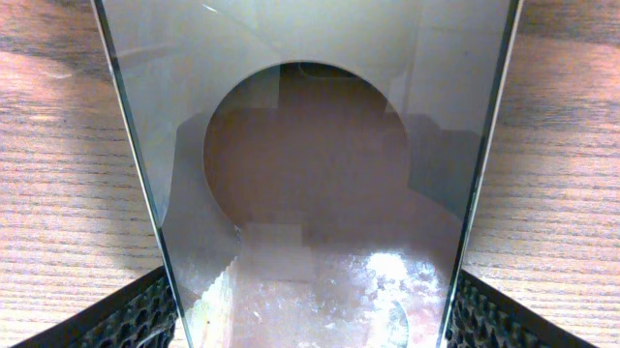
(1) I want to point straight at the phone seen at <310, 145>. In my camera view, up or down?
Solution: Up from the camera's view.
